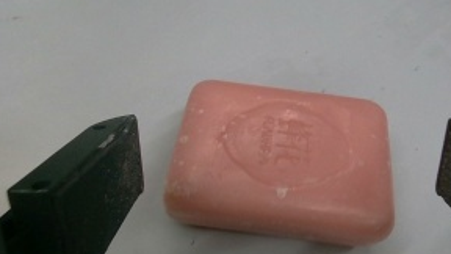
1. Check whether the width of the pink soap bar at 281,166 is under 0.9 inches. (yes/no)
no
2. What's the real length of the pink soap bar at 281,166, longest dimension?
approximately 3 inches
